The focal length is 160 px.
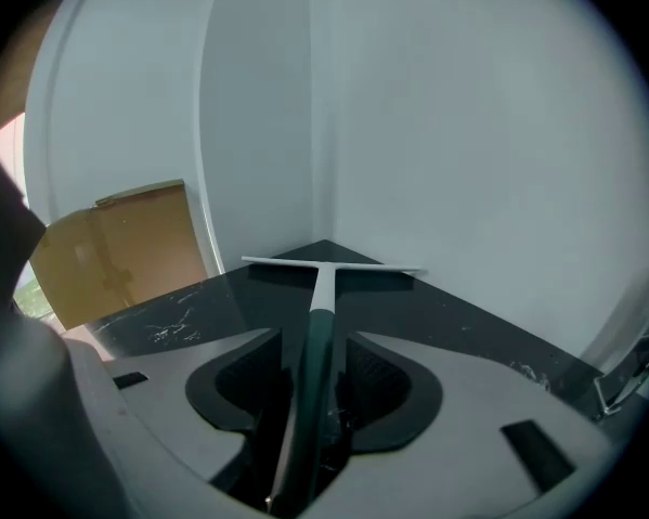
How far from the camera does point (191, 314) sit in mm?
145

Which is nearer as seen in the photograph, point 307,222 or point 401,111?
point 401,111

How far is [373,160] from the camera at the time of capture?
20.5cm

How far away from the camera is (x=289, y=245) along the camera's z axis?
0.32m

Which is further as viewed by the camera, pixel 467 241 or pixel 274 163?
pixel 274 163

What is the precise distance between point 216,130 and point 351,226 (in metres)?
0.25

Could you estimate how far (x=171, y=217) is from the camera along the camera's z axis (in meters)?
0.37

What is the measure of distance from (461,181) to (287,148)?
254 millimetres

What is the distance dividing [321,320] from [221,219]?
21.1cm

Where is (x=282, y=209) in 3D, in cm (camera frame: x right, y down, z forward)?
(-7.5, -8.8, 27.7)

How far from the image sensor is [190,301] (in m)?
0.16

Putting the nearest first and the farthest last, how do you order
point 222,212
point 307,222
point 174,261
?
point 222,212 → point 307,222 → point 174,261

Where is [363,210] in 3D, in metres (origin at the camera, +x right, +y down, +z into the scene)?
(0.062, -0.076, 0.247)

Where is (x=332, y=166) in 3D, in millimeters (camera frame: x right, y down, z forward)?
(14, -161, 259)

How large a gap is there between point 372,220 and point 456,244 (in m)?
0.12

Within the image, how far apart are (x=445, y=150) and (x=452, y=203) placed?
0.199ft

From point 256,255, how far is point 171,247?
0.38 meters

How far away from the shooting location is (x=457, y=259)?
16.7cm

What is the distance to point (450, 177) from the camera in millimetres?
144

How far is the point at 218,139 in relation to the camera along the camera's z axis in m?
0.17

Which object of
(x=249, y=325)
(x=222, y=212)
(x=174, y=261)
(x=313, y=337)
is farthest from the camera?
(x=174, y=261)

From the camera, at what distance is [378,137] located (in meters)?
0.18

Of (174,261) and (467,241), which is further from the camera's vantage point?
(174,261)
